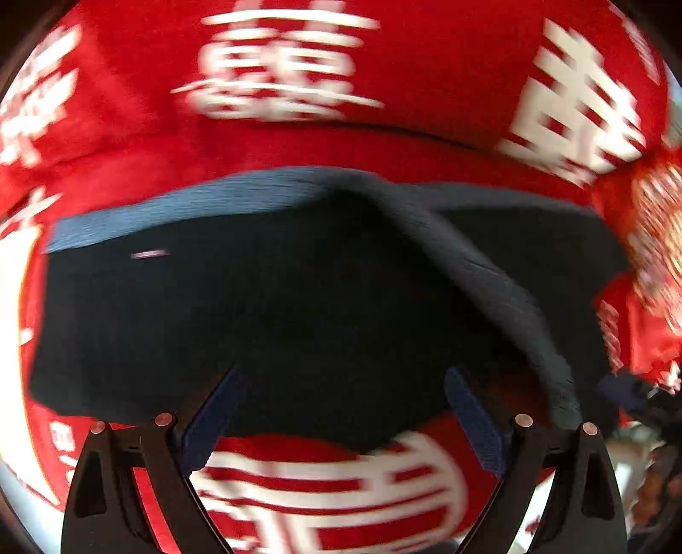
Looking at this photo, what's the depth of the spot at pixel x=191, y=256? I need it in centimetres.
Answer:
Approximately 17.4 centimetres.
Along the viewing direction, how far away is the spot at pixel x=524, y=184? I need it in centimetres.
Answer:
Approximately 26.1 centimetres.
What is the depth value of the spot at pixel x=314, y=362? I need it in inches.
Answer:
Approximately 6.9 inches.
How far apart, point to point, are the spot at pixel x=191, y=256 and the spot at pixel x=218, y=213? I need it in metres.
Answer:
Approximately 0.039 metres.
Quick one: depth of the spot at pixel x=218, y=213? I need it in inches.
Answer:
Approximately 7.1 inches.
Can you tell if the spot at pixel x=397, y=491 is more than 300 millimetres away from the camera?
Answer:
No.
